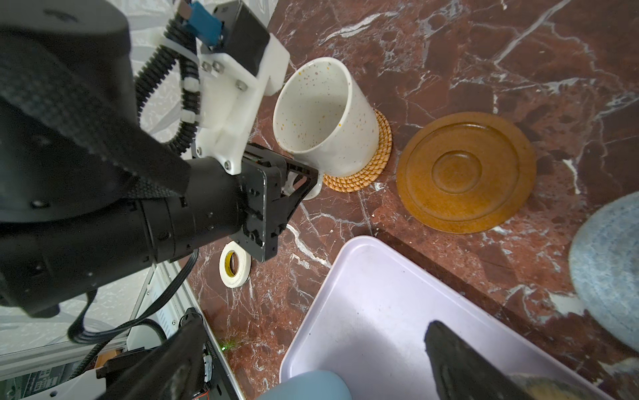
nearest pick (the rattan coaster @ [373, 162], point [134, 304]) - The rattan coaster @ [373, 162].
camera range to point [99, 75] - 67 mm.
point [212, 214] depth (from camera) - 142 mm.
point [245, 80] vs point [86, 183] closest - Point [86, 183].
closer: point [43, 355] or point [109, 17] - Point [109, 17].
the rattan coaster @ [373, 162] to point [99, 75] dist - 245 mm.
